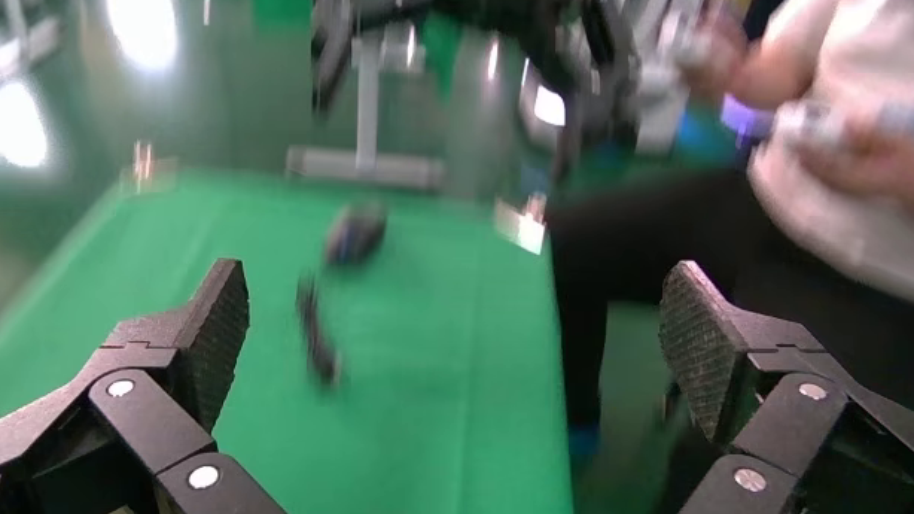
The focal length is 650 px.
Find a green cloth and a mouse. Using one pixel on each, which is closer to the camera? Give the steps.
Green cloth: pixel (398, 456), depth ≈ 55.0 cm
Mouse: pixel (355, 239), depth ≈ 72.5 cm
Depths: 55.0 < 72.5
Closer to the camera: green cloth
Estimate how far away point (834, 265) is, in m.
0.651
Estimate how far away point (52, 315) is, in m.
0.636
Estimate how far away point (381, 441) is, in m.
0.558
